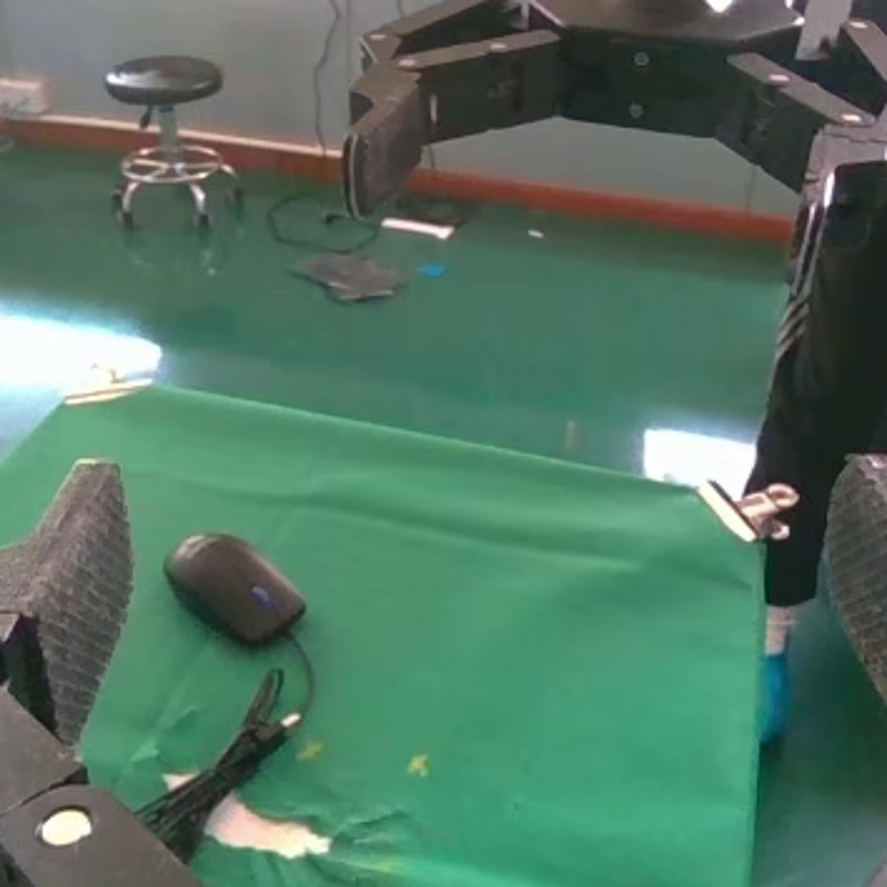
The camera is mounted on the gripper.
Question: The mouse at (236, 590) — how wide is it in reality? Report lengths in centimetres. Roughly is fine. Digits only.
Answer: 6

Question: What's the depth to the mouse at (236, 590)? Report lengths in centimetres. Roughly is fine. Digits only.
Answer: 72

